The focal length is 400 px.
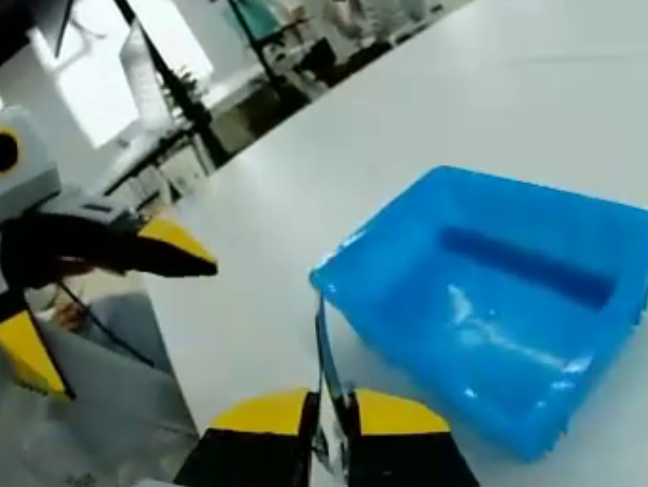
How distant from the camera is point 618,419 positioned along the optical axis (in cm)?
13.2

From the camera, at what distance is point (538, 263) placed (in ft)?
0.714

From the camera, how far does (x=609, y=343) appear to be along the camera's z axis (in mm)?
126

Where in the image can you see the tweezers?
(325, 366)

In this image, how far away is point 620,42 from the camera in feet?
1.218

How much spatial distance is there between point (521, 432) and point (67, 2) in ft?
3.090

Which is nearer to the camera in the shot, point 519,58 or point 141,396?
point 141,396

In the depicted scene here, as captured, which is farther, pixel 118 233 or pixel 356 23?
pixel 356 23

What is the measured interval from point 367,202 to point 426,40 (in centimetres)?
63.7

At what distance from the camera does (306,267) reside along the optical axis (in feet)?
1.169

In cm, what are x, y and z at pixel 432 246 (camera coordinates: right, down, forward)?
(7.6, 0.3, 27.7)

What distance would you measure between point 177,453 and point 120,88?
4.112 m

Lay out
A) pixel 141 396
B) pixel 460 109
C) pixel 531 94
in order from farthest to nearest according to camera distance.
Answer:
pixel 460 109 > pixel 531 94 > pixel 141 396

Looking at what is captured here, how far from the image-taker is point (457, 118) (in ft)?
1.421

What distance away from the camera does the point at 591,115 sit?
30.2 centimetres

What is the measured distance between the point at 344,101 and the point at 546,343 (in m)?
0.634

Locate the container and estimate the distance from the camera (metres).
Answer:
(502, 282), 0.228 metres

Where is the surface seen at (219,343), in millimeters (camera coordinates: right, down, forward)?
(-89, 87, 329)

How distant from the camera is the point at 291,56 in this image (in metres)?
2.089
